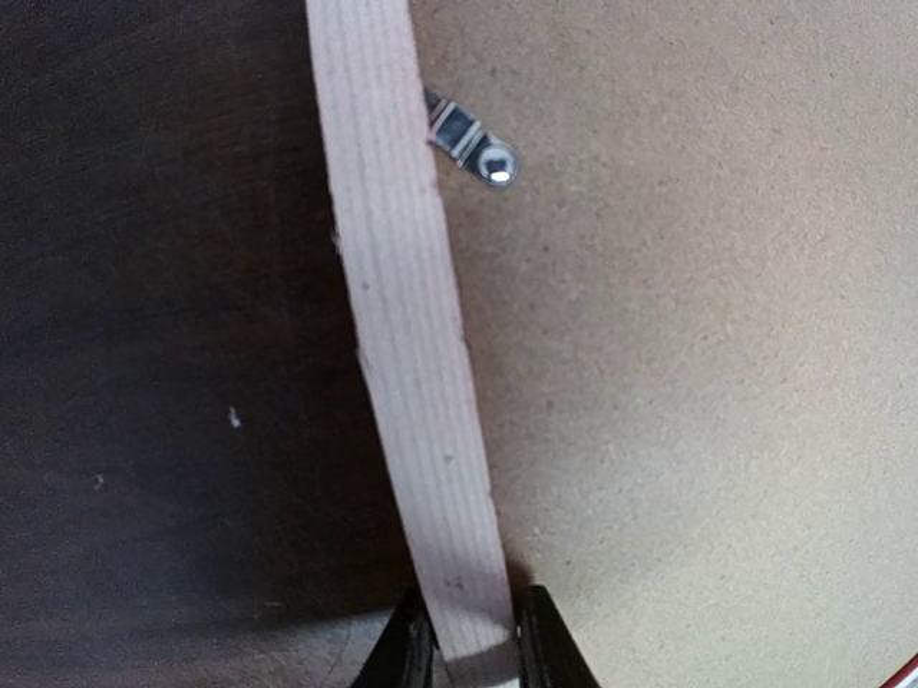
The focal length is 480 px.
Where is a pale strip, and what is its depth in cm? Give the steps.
Location: (393, 244)
Edges: (361, 349), (462, 332)
Size in the image = sqrt((462 - 361)^2 + (349 - 332)^2) = 102 px
Physical size: about 1.6 cm
Distance from the camera = focal length * physical size / size in the image = 480 * 1.6 / 102 = 7.5 cm
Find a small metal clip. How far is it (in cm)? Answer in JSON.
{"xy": [456, 132], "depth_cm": 8.1}
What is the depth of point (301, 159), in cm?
8.0
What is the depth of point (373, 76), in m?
0.067
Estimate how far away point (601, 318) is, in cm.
9.4
